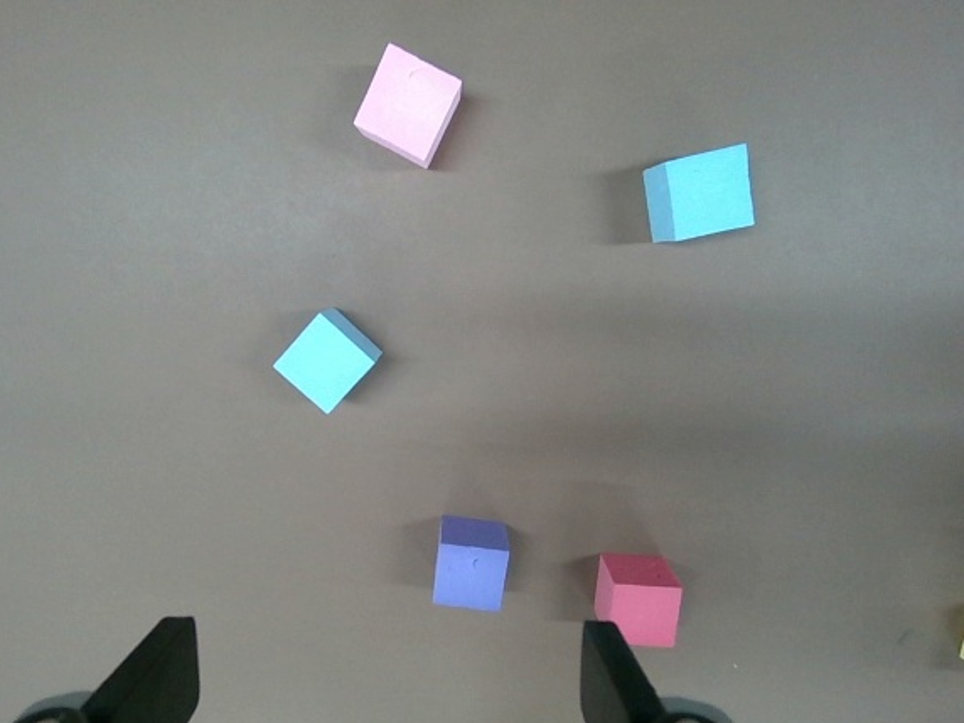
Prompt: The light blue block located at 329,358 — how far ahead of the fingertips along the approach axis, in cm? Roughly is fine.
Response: 37 cm

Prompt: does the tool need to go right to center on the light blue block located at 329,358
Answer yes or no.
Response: no

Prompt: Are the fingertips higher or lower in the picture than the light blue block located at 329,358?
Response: lower

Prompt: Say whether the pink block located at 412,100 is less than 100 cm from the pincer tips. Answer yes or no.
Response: yes

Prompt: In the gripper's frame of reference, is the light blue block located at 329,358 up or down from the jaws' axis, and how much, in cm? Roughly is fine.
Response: 7 cm up

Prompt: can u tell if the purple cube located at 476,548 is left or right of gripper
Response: right

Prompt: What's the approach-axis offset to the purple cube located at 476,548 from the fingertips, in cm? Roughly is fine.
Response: 40 cm

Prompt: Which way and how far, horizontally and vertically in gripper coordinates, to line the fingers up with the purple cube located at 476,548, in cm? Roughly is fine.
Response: 5 cm right, then 9 cm down

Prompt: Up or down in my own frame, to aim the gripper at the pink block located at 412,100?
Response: up

